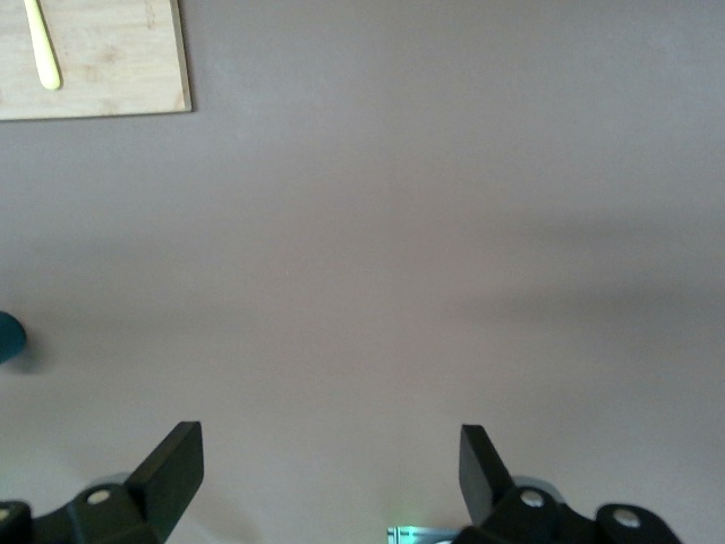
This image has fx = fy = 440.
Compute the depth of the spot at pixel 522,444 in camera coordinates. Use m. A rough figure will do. 0.62
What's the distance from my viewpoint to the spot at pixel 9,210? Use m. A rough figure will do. 0.59
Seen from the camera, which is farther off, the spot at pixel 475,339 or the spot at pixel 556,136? spot at pixel 475,339
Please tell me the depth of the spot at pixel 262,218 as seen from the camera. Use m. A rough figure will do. 0.56
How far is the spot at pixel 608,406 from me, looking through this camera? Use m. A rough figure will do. 0.58
